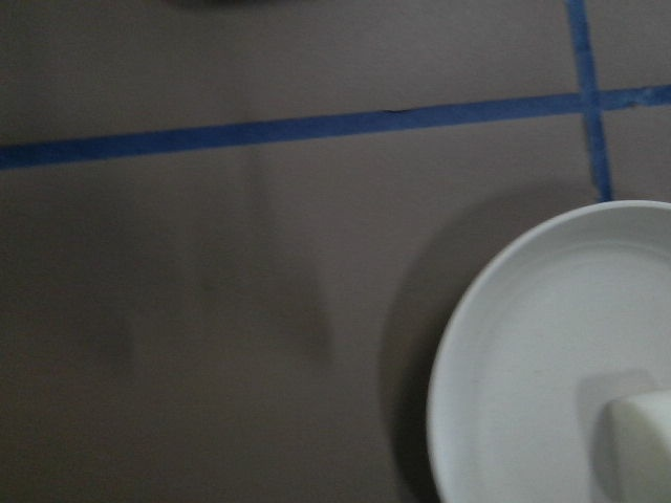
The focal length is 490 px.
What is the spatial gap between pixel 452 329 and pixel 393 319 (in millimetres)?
32

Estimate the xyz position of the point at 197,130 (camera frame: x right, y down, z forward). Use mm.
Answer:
(-63, -57, 223)

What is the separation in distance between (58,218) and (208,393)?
0.340ft

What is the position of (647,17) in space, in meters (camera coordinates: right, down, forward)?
(0.158, -0.120, 0.245)

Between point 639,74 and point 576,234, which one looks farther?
point 639,74

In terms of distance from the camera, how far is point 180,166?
8.76 inches

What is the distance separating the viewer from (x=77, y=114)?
0.218 meters

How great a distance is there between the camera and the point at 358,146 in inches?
9.08

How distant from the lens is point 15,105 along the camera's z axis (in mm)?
216

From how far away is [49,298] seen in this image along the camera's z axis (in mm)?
218

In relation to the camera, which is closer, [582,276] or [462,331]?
[462,331]

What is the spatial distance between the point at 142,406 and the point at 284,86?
16.1 cm

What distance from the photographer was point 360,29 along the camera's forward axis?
0.230 metres

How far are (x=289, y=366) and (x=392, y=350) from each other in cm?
4.9

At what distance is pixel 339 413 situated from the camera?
23.0 cm

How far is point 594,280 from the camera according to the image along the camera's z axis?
238 mm

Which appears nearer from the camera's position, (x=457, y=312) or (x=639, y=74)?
(x=457, y=312)

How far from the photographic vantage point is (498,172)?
0.781ft

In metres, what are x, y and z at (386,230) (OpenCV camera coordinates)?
(0.024, -0.012, 0.232)

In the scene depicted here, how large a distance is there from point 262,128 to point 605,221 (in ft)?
0.531

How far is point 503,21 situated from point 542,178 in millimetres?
79
